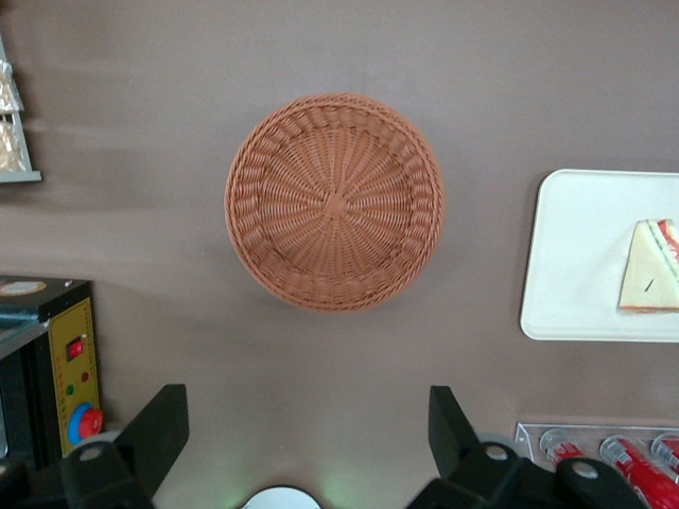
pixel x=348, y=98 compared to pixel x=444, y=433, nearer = pixel x=444, y=433
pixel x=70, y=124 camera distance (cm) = 57
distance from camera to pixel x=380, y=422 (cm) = 69
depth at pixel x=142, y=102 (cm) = 56
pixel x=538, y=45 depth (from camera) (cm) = 56
